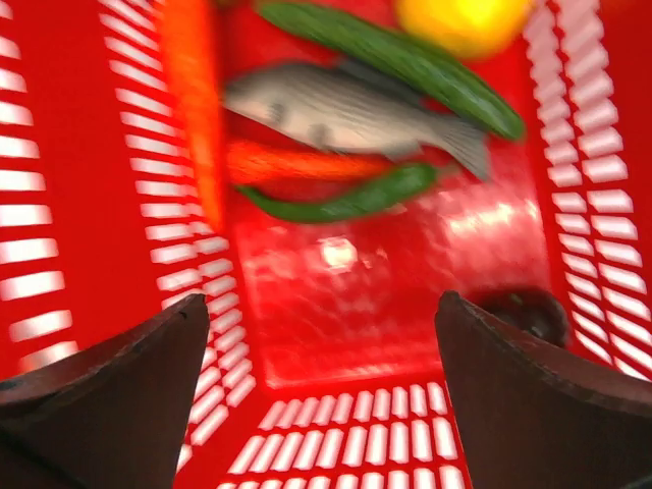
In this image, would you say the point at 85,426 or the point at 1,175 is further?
the point at 1,175

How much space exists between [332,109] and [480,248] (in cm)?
15.4

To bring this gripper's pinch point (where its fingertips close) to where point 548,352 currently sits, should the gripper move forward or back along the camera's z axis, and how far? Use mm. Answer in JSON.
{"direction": "back", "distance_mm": 59}

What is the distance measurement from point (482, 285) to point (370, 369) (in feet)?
0.37

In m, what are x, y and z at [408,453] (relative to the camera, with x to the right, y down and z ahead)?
(0.050, 0.128, 0.264)

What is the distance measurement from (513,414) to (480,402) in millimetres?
19

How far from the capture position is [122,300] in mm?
236

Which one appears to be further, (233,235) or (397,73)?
(233,235)

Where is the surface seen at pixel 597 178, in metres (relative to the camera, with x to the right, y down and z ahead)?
(0.162, -0.039, 0.260)

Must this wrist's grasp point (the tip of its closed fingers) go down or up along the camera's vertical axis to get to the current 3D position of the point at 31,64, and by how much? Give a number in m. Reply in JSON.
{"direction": "up", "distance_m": 0.104}

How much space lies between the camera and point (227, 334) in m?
0.34

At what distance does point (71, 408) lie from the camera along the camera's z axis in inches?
2.68

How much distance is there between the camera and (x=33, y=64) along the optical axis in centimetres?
20.4

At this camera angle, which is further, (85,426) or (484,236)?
(484,236)

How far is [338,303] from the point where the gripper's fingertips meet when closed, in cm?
21.2

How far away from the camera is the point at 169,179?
294mm

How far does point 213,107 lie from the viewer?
0.31m

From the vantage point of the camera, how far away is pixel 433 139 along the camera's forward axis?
1.016ft

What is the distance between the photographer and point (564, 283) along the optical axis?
317mm

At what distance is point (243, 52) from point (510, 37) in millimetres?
207

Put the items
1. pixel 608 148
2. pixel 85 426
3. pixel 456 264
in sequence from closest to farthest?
pixel 85 426 → pixel 608 148 → pixel 456 264

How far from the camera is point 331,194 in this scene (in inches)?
13.76

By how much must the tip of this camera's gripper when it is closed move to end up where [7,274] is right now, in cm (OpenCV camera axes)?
(-12.8, -0.6, 2.6)

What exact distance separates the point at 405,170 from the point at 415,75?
65 millimetres

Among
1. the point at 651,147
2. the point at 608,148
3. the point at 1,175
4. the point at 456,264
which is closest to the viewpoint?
the point at 1,175

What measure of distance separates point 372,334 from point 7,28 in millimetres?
298

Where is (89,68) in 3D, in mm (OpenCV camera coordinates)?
(-132, -97, 238)
